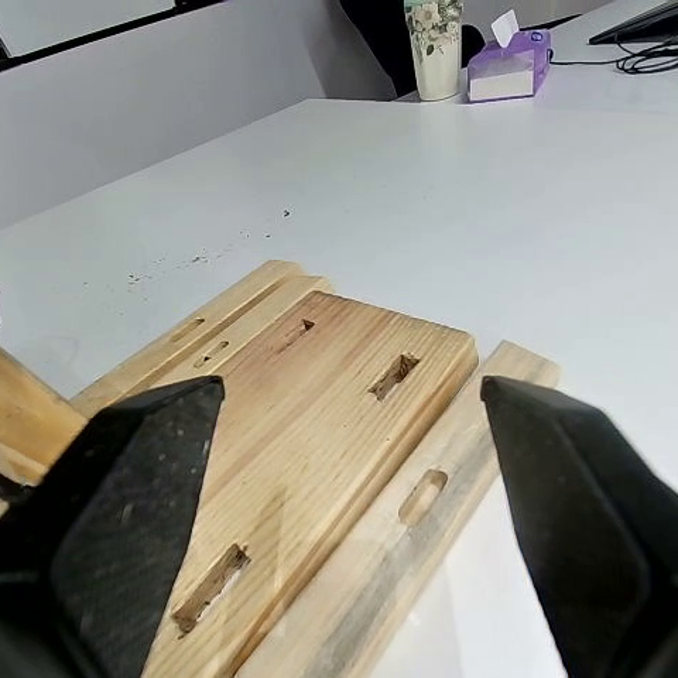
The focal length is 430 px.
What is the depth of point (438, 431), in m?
0.19
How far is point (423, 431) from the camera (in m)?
0.20
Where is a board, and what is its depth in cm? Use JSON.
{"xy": [339, 625], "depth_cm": 14.6}
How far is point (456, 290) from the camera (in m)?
0.32
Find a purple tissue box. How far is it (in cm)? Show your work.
Location: (509, 71)
Edge pixels: (468, 65), (548, 65)
Span in the image = 548 − 468 = 80 px
Actual span ≈ 11.2 cm
Distance from the camera = focal length × actual span / span in the image = 430 × 11.2 / 80 = 60.2 cm
